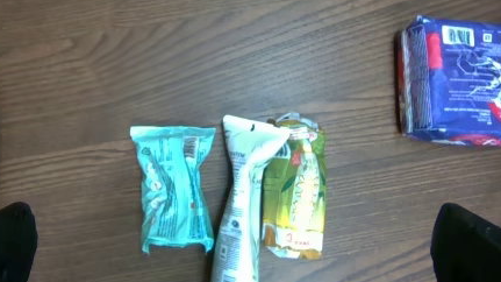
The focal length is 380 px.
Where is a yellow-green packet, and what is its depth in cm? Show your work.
Pixel: (293, 212)
Endpoints: (291, 258), (298, 115)
Apparent size = √((298 - 291)² + (258 - 115)²) = 143 px
Actual size ≈ 13.7 cm
Depth = focal length · actual size / apparent size = 380 · 13.7 / 143 = 36.4 cm
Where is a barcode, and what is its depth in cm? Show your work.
Pixel: (456, 35)
Endpoints: (443, 34), (472, 37)
Apparent size = √((472 - 443)² + (37 - 34)²) = 29 px
Actual size ≈ 3.0 cm
Depth = focal length · actual size / apparent size = 380 · 3.0 / 29 = 39.3 cm
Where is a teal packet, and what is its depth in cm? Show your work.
Pixel: (172, 147)
Endpoints: (172, 127), (172, 246)
Apparent size = 246 - 127 = 119 px
Actual size ≈ 11.6 cm
Depth = focal length · actual size / apparent size = 380 · 11.6 / 119 = 37.0 cm
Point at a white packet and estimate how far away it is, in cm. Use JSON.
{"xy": [255, 138], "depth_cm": 36.5}
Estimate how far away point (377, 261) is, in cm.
39.3
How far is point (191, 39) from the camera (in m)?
0.43
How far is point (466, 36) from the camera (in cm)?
37.6
